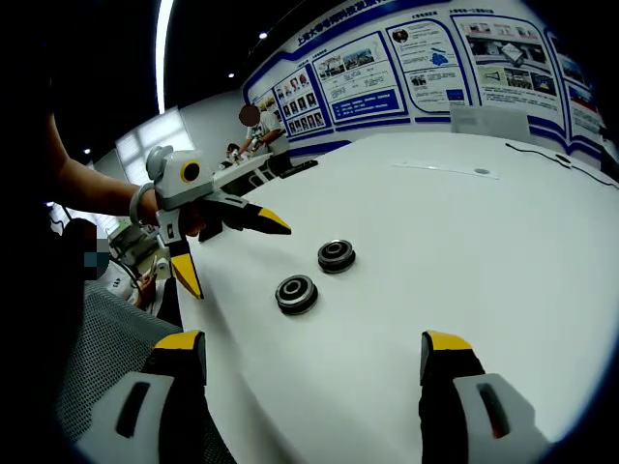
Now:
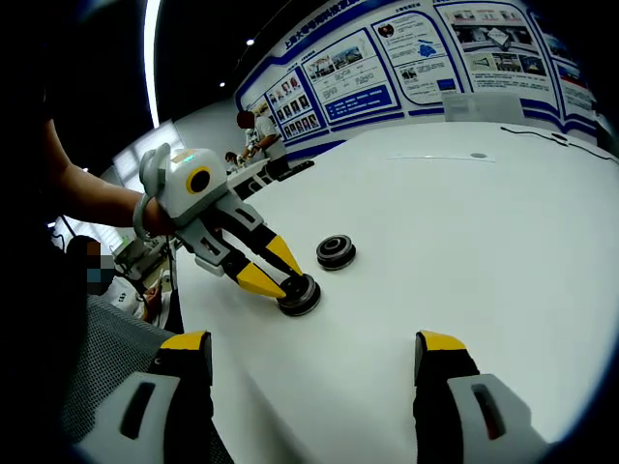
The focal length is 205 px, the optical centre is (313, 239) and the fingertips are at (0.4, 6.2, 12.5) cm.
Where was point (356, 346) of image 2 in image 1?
[353, 347]
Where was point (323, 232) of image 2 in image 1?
[324, 234]
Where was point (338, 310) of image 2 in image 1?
[338, 312]
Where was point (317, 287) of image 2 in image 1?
[315, 289]
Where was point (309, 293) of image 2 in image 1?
[308, 294]
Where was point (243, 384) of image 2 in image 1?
[235, 383]
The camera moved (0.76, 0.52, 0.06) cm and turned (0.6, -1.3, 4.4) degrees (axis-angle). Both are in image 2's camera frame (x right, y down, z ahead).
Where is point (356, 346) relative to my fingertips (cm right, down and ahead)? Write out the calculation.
Same point in image 1: (353, 347)
Lens distortion: too large to triangulate
Depth ≈ 13.7 cm
Right of the camera ≈ 3.2 cm
Down from the camera ≈ 8.1 cm
Offset = (right, down, depth) - fingertips = (3.2, 8.1, 13.7) - (0.4, 6.2, 12.5) = (2.8, 1.9, 1.2) cm
Between the fingers? no
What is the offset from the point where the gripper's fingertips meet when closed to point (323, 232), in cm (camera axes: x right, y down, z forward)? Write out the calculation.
Same point in image 1: (324, 234)
Lens distortion: small
Corrected for the turn = (324, 234) rotated by (-0.6, 1.3, -4.4) degrees = (328, 235)
Disparity in x = 328 - 323 = 5 px, too small to triangulate
Depth ≈ 29.6 cm
Right of the camera = (x - centre x) * depth / focal length = (323 - 313) * 29.6 / 205 = 1.4 cm
Down from the camera = (y - centre y) * depth / focal length = (232 - 239) * 29.6 / 205 = -1.0 cm
Offset = (right, down, depth) - fingertips = (1.4, -1.0, 29.6) - (0.4, 6.2, 12.5) = (1.0, -7.2, 17.1) cm
Between the fingers? no
